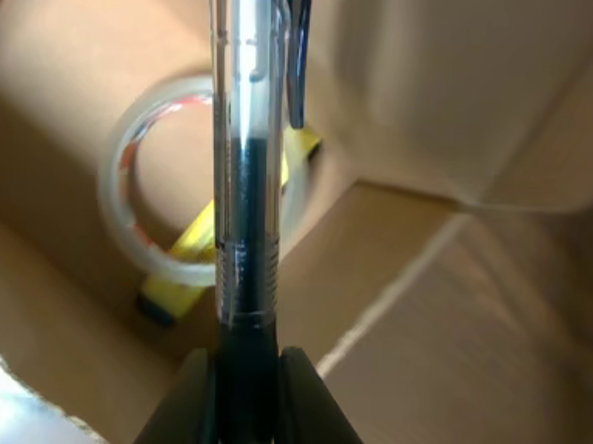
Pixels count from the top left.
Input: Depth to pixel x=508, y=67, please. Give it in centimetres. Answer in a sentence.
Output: The distance from the camera to pixel x=508, y=67 is 16.0 cm.
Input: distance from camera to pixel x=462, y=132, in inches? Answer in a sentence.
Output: The depth of pixel x=462, y=132 is 6.3 in.
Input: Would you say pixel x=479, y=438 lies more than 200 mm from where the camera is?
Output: Yes.
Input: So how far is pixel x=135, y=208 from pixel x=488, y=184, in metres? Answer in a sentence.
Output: distance from pixel x=135, y=208 to pixel x=488, y=184 is roughly 0.153 m
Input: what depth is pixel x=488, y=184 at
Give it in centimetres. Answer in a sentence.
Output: Seen from the camera, pixel x=488, y=184 lies at a depth of 16.5 cm.
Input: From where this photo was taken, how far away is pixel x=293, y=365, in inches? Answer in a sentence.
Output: The distance from the camera to pixel x=293, y=365 is 3.4 in.
